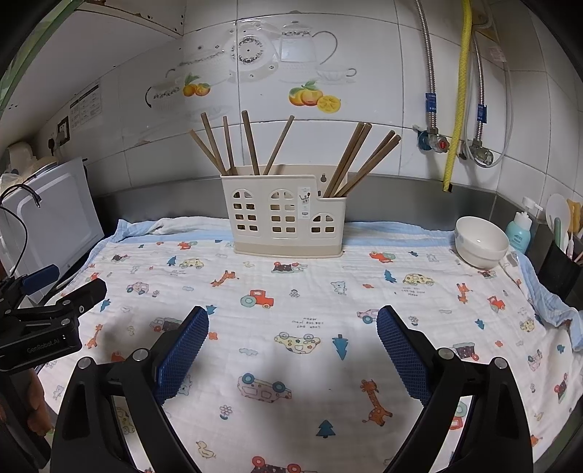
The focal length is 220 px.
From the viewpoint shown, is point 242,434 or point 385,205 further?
point 385,205

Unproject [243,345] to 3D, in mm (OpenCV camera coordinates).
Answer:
(-54, 112, 235)

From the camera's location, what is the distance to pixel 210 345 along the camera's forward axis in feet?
0.761

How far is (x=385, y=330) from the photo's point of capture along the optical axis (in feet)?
0.316

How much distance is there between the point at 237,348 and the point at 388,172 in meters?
0.430

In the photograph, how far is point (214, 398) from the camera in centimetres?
17.6

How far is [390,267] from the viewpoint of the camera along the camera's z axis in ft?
1.121

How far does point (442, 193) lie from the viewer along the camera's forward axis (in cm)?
41.1

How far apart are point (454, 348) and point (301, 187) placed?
0.300 m

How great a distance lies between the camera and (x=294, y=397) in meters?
0.179

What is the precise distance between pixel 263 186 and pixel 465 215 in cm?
48.6

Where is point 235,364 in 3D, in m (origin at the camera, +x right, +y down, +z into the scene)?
(-0.059, 0.126, 0.212)

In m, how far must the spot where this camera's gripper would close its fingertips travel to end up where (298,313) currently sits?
0.152

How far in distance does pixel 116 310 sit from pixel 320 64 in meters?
0.561

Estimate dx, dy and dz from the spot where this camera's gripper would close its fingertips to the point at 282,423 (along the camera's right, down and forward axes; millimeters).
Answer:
(-9, 123, 28)

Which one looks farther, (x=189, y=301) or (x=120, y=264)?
(x=120, y=264)

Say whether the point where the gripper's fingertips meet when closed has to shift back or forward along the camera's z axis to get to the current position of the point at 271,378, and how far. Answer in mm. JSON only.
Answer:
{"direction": "forward", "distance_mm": 69}

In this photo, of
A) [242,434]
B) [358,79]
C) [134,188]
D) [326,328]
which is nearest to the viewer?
[242,434]

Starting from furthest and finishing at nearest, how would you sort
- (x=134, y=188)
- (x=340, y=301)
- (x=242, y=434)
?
(x=134, y=188)
(x=340, y=301)
(x=242, y=434)

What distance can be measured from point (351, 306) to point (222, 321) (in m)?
0.166

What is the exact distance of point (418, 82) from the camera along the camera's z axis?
0.308 meters

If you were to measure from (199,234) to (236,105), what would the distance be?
0.280m

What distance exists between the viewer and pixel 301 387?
0.189 meters

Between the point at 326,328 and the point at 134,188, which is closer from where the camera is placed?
the point at 326,328

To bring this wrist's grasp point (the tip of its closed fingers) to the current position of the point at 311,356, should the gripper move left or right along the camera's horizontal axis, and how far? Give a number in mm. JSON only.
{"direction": "right", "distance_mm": 21}

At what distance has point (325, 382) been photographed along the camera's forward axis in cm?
19.2

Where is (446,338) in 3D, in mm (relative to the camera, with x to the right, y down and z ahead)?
(194, 113, 214)
